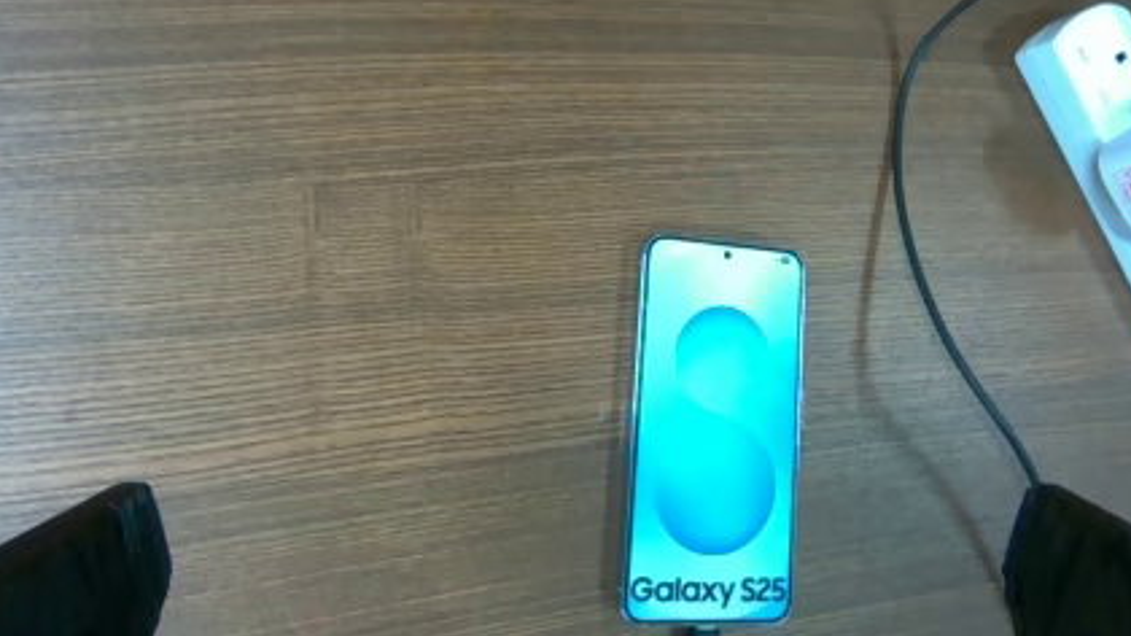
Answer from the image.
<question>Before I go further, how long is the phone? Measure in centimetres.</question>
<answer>around 14.4 centimeters</answer>
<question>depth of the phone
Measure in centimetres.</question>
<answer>Close to 34.3 centimeters.</answer>
